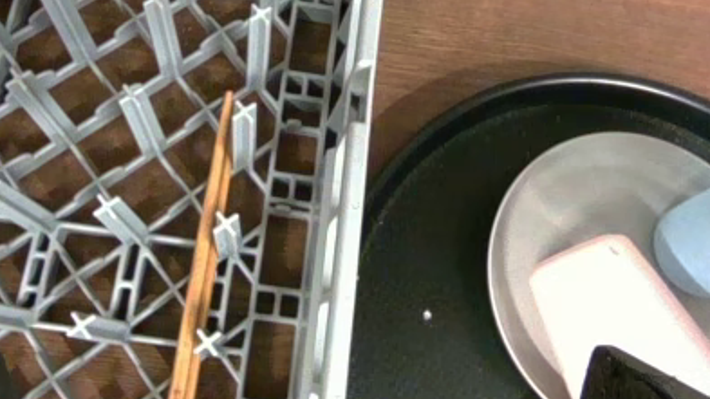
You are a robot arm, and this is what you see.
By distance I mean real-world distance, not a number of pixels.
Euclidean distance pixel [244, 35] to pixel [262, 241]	0.134 meters
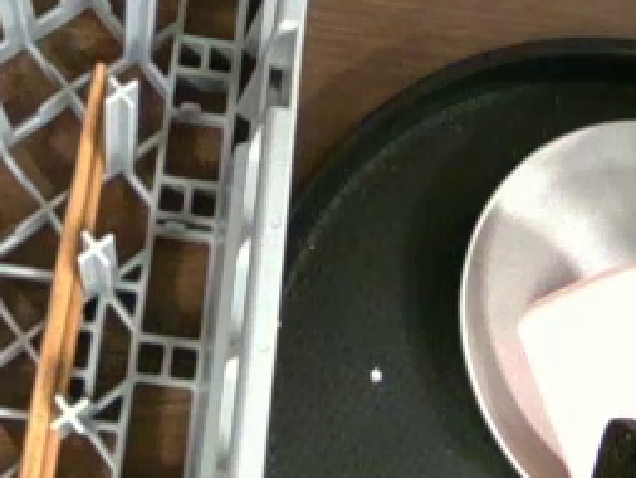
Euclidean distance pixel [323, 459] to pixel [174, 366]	0.072 meters
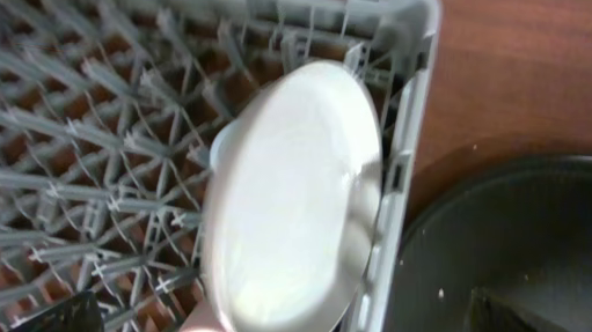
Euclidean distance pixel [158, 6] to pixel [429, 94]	0.291 meters
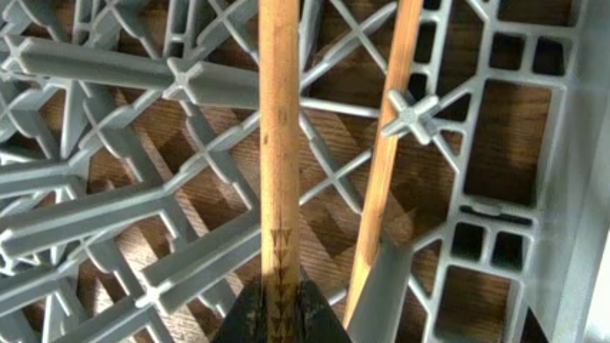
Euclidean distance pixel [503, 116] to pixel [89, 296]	0.211 meters
